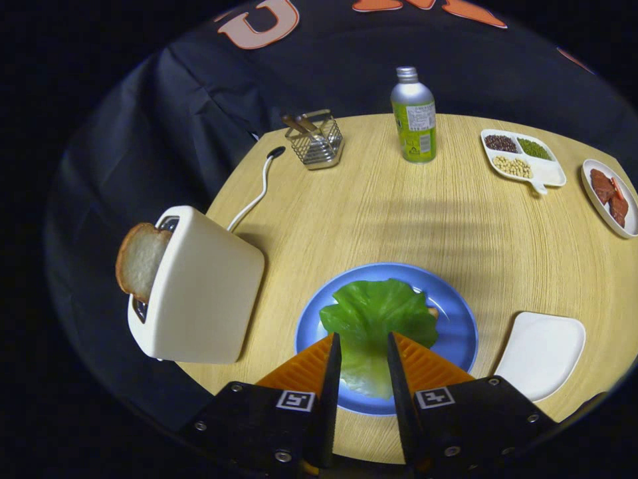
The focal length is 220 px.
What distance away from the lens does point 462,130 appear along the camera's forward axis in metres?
0.33

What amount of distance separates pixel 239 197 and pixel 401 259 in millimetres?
407

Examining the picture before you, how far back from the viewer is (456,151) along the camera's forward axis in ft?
1.01

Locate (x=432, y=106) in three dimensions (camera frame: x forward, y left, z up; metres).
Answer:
(0.217, -0.143, 0.217)

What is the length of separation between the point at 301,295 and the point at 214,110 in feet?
2.90

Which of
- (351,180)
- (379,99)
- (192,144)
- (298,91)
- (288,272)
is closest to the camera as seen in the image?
(288,272)

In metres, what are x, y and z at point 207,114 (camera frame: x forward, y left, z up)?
(0.658, 0.488, 0.573)

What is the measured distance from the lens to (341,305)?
23.3 centimetres

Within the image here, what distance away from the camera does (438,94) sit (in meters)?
0.37

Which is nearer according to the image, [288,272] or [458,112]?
[288,272]

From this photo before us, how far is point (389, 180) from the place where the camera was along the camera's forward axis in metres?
0.33

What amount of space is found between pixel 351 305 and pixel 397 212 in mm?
167

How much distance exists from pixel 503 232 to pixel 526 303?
0.11 metres

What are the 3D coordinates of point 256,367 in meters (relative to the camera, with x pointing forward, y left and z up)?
(0.270, 0.108, -0.218)

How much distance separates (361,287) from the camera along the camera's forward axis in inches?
9.43

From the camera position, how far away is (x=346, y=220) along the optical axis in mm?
328

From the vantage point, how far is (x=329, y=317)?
9.07 inches

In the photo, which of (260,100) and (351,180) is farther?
(260,100)

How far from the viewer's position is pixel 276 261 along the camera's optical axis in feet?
1.14

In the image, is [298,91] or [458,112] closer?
[458,112]

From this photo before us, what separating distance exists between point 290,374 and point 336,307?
15.6 centimetres

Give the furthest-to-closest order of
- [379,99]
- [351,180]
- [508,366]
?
[379,99]
[351,180]
[508,366]

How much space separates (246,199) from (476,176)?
463 millimetres
